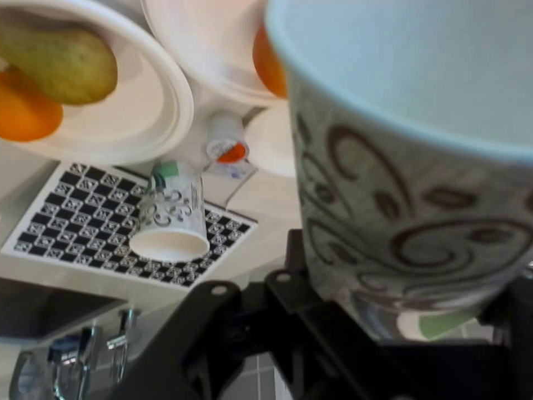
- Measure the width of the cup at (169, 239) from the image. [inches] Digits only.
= 3.0
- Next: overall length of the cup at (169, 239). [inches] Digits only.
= 5.1
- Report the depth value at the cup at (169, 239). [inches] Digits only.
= 20.0
